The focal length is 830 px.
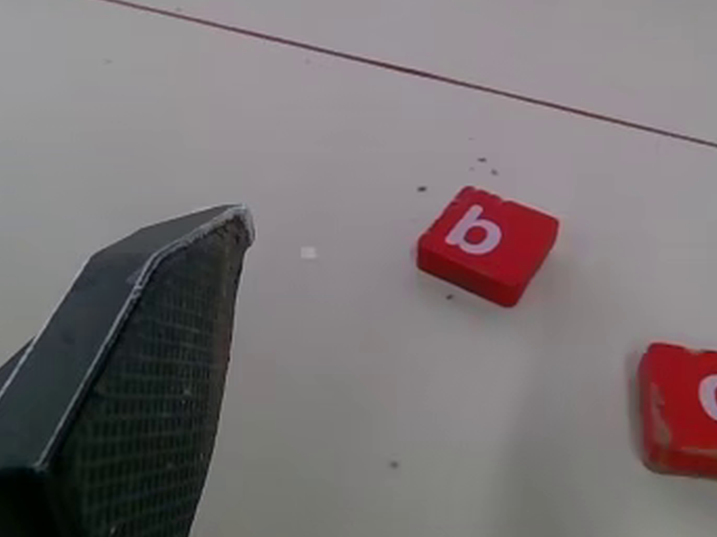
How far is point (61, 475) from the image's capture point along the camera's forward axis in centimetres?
6.1

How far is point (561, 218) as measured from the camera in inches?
8.82

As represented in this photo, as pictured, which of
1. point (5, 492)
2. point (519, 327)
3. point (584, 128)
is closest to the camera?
point (5, 492)

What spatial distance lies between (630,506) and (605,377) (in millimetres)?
31

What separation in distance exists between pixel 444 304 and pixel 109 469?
14.2cm

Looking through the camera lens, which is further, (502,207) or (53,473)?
(502,207)

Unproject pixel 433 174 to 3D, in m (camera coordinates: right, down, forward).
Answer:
(0.022, -0.027, 0.237)

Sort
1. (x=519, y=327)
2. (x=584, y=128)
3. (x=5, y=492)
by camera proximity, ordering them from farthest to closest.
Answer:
(x=584, y=128) > (x=519, y=327) > (x=5, y=492)

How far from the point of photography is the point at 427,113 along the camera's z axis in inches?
10.22

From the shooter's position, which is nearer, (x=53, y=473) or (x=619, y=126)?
(x=53, y=473)

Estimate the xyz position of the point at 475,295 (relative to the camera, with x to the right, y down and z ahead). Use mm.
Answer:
(29, 6, 205)

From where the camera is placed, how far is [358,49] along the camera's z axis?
0.286 m

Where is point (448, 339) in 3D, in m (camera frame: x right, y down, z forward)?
(0.021, 0.016, 0.195)

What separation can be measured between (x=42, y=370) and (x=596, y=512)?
12.7 centimetres

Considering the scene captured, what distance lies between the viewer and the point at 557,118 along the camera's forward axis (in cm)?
25.9

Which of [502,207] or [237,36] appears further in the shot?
[237,36]

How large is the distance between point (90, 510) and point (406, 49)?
0.805 feet

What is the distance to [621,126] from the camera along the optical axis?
25.7 cm

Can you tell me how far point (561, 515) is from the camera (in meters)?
0.164

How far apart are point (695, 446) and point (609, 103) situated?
136 mm

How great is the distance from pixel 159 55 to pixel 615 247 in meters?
0.165

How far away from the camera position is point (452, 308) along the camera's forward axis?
0.663 ft

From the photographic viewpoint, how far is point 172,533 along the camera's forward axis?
0.256ft
